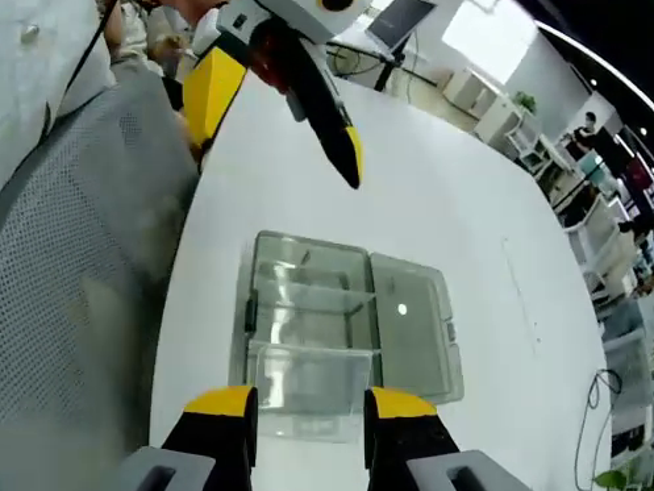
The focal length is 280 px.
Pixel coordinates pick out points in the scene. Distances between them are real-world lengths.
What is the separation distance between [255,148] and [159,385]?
0.35 meters

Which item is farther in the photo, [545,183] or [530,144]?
[545,183]

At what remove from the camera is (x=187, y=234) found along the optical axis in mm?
279

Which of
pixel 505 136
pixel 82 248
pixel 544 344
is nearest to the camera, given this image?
pixel 82 248

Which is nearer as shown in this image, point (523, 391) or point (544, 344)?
point (523, 391)

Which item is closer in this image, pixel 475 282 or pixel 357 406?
pixel 357 406

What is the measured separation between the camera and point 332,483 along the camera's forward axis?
187mm

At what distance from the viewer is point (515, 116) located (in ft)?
9.09

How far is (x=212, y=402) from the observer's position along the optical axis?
0.08m

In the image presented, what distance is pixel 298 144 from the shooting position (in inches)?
17.28

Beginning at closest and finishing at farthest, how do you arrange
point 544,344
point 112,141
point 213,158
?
point 112,141 < point 213,158 < point 544,344

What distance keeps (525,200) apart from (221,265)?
3.045 feet

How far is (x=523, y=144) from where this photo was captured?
2.67 m

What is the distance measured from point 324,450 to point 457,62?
5.47 m

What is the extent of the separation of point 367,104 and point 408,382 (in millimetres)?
639

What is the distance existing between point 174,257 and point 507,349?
494mm

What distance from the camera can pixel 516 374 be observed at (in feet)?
1.10

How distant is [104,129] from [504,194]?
87.5 centimetres

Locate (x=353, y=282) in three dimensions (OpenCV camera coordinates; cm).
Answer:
(2.9, 4.0, 30.2)

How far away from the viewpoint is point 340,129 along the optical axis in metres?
0.20

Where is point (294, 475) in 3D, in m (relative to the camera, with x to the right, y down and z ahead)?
(-0.026, 0.202, 0.182)

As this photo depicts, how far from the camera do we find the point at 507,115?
9.307 ft

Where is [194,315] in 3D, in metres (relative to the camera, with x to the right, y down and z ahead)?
(-0.125, 0.065, 0.236)
